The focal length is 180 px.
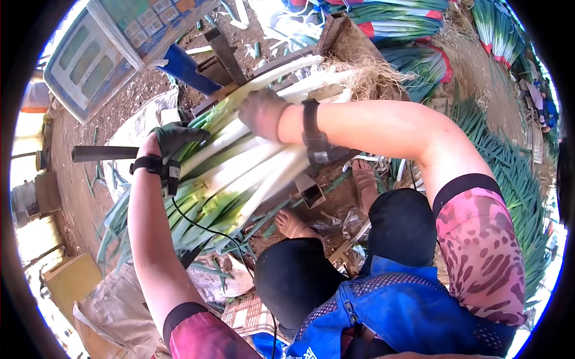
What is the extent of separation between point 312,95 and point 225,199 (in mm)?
304

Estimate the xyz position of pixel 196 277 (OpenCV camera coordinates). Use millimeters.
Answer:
(-512, 506, 810)

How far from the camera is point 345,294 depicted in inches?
9.27

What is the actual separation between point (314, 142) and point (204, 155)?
22.6cm

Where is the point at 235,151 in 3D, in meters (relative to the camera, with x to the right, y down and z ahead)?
(-0.118, -0.070, 0.376)

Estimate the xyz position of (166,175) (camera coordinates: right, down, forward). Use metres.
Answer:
(-0.225, -0.016, 0.278)

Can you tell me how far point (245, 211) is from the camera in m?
0.349

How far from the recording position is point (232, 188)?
348 millimetres

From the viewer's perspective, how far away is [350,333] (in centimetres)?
16.5

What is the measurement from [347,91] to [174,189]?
15.52 inches

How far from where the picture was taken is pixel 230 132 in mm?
371

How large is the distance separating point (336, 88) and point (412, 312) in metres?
0.454

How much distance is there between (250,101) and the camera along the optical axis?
1.014ft

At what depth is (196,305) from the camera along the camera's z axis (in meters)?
0.155

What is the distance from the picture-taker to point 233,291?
2.515ft

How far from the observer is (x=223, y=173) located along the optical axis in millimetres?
349
